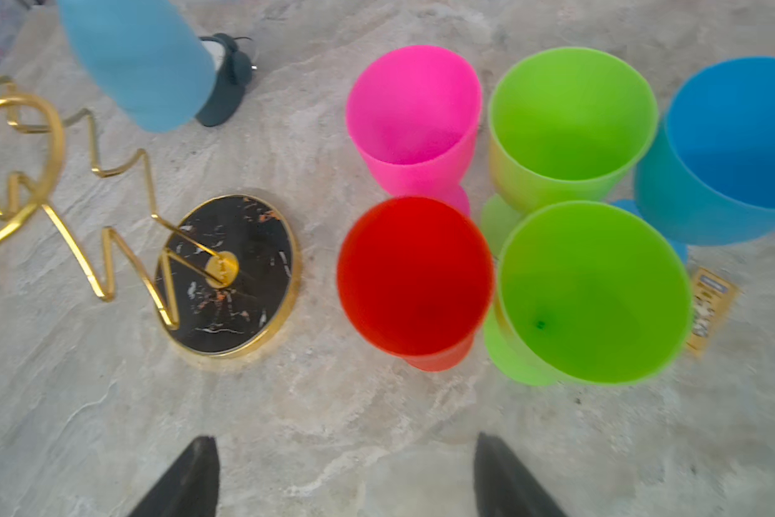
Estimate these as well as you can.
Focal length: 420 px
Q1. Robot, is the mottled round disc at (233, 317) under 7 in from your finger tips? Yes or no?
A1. no

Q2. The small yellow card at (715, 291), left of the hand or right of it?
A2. right

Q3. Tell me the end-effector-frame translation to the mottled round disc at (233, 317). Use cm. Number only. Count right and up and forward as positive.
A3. [-10.1, -16.7, 25.4]

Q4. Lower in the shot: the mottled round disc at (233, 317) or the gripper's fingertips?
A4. the gripper's fingertips

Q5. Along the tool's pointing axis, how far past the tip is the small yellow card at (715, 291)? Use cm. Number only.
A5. 19.5

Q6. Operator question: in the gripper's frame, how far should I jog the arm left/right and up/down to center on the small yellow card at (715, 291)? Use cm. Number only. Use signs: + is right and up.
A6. [28.4, -9.9]

